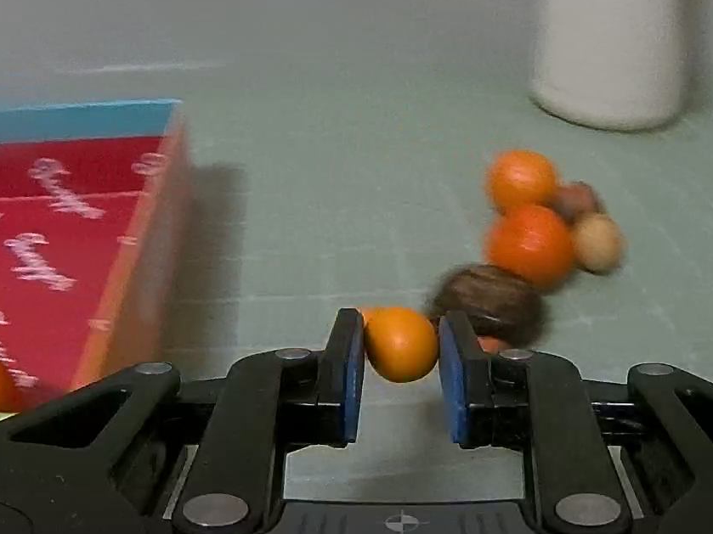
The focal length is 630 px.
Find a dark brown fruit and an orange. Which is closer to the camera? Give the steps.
Dark brown fruit: pixel (499, 301), depth: about 23.6 cm
Orange: pixel (528, 240), depth: about 26.6 cm
Compare the depths: 23.6 < 26.6
Closer to the camera: dark brown fruit
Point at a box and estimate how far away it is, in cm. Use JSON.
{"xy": [18, 233], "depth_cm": 30.0}
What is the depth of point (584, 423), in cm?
8.0
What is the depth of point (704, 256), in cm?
30.8
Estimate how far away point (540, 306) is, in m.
0.246
